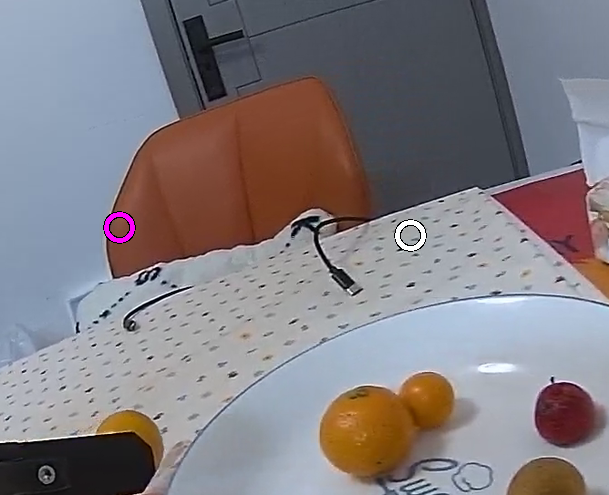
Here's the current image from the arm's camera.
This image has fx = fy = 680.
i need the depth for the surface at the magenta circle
1123 millimetres
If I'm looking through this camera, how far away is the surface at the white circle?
591 millimetres
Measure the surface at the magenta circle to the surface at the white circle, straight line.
669 millimetres
